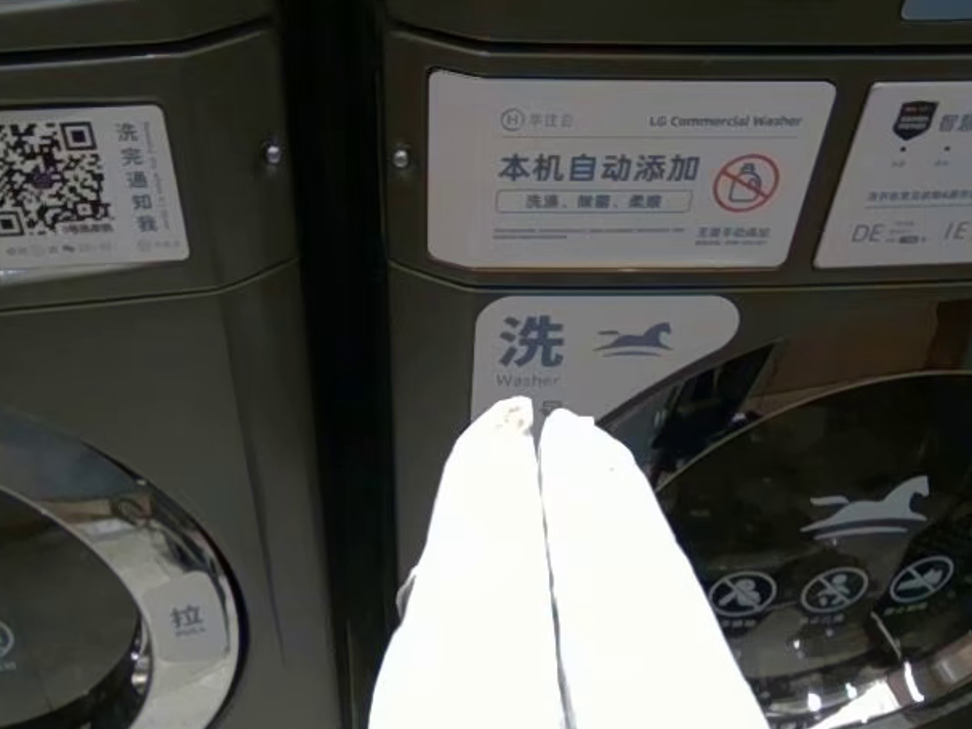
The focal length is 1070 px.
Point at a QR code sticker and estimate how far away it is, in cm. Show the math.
Position in the image: (36, 162)
Edges: (31, 121), (38, 235)
Size in the image = √((38 - 31)² + (235 - 121)²) = 114 px
Real size ≈ 5.6 cm
Distance = focal length × real size / size in the image = 1070 × 5.6 / 114 = 52.6 cm
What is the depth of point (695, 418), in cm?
66.7
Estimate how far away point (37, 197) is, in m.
0.514
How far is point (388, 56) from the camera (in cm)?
50.3
